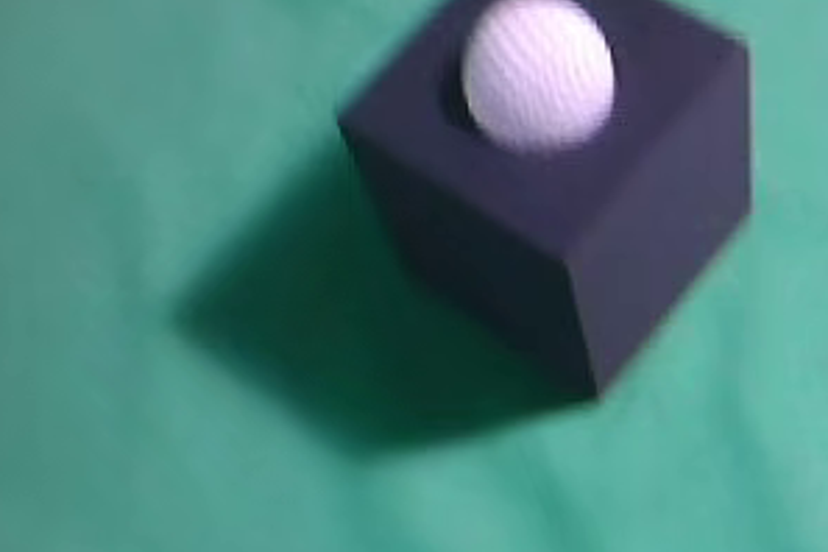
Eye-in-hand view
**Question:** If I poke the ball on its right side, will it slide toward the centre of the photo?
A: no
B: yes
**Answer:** B

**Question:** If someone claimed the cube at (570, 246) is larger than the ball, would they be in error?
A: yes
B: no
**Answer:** B

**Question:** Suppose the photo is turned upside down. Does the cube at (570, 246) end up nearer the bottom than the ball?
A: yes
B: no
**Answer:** B

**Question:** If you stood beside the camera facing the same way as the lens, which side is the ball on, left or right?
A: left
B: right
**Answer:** B

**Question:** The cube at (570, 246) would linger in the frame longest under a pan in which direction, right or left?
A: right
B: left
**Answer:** A

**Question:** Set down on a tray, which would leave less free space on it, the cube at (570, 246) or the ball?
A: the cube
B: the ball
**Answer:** A

